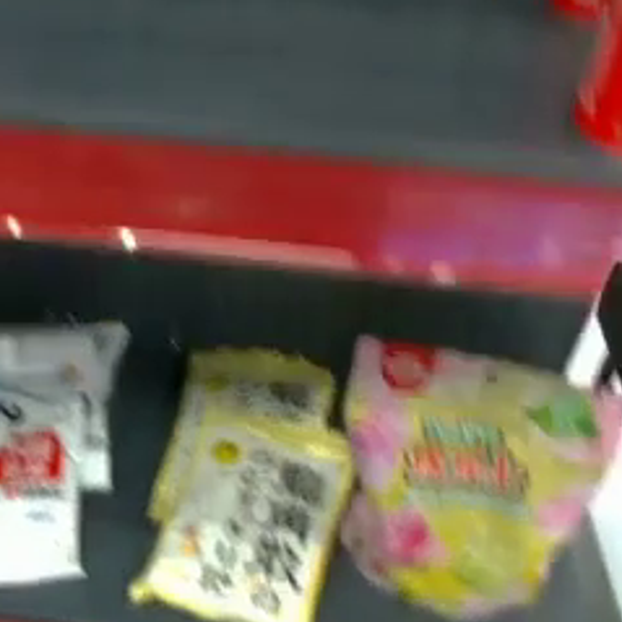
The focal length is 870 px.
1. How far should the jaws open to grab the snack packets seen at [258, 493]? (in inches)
I'd say 4.7 inches.
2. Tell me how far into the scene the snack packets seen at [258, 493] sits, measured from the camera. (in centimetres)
Roughly 68.7 centimetres.
